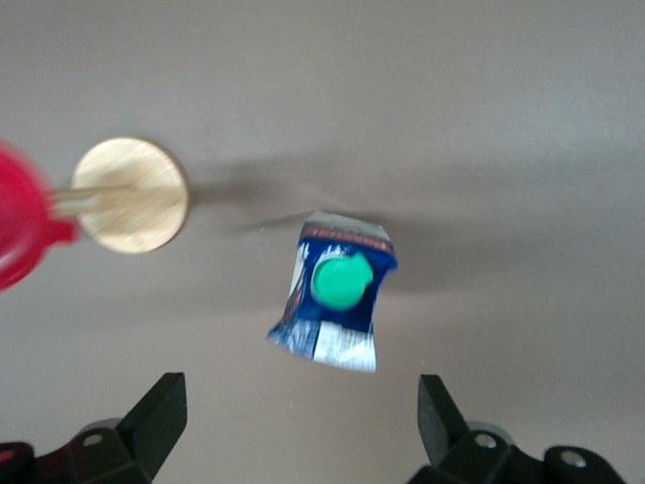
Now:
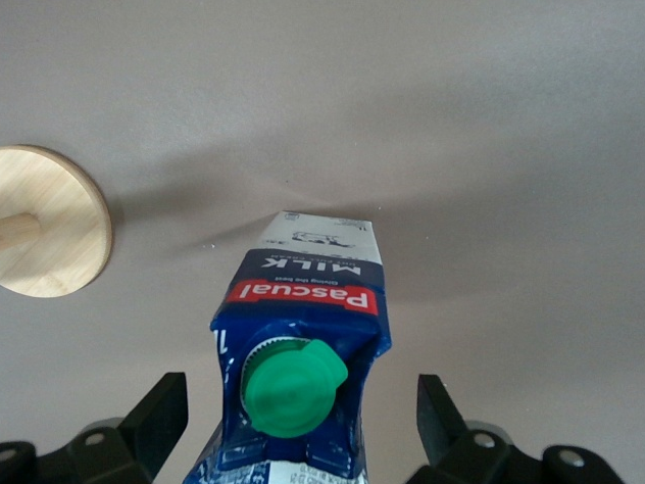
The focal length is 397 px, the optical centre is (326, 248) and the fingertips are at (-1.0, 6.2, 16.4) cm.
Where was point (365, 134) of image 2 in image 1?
[386, 163]
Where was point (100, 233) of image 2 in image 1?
[180, 208]
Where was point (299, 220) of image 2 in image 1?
[332, 215]
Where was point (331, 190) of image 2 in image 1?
[355, 199]
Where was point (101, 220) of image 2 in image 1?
[183, 198]
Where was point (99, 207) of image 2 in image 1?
[184, 189]
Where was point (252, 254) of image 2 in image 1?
[311, 222]
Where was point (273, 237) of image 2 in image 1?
[318, 219]
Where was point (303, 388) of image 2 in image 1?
[348, 279]
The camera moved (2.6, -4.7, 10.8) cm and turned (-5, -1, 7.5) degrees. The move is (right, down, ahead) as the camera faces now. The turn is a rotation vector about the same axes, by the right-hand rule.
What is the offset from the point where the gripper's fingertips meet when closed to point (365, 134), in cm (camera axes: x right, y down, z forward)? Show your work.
Match in image 1: (386, 163)
Lens distortion: small
Without the rotation = (386, 163) rotated by (5, 1, -7.5) degrees = (380, 118)
Disparity in y = 118 - 134 = -16 px
Pixels from centre = 118 - 248 = -130 px
Depth = (focal length * move down - pixels from centre * move ahead) / disparity = (397 * (-4.7) - (-130) * 10.8) / (-16) = (-1865.9 - (-1404)) / (-16) = -461.9 / (-16) = 28.9 cm
Right of the camera = (x - centre x) * depth / focal length = (365 - 326) * 28.9 / 397 = 2.8 cm
Down from the camera = (y - centre y) * depth / focal length = (134 - 248) * 28.9 / 397 = -8.3 cm
Offset = (right, down, depth) - fingertips = (2.8, -8.3, 28.9) - (-1.0, 6.2, 16.4) = (3.8, -14.5, 12.5) cm
If I closed now, would that point be between the fingertips? no
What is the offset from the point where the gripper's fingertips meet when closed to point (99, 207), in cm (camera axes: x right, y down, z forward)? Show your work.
Match in image 1: (184, 189)
Lens distortion: small
Without the rotation = (184, 189) rotated by (5, 1, -7.5) degrees = (181, 173)
Disparity in x = 181 - 99 = 82 px
Pixels from centre = 181 - 326 = -145 px
Depth = (focal length * move right - pixels from centre * move ahead) / disparity = (397 * 2.6 - (-145) * 10.8) / 82 = (1032.2 - (-1566)) / 82 = 2598.2 / 82 = 31.7 cm
Right of the camera ~ -18.3 cm
Down from the camera ~ -3.3 cm
Offset = (right, down, depth) - fingertips = (-18.3, -3.3, 31.7) - (-1.0, 6.2, 16.4) = (-17.3, -9.5, 15.3) cm
If I closed now, would that point be between the fingertips? no
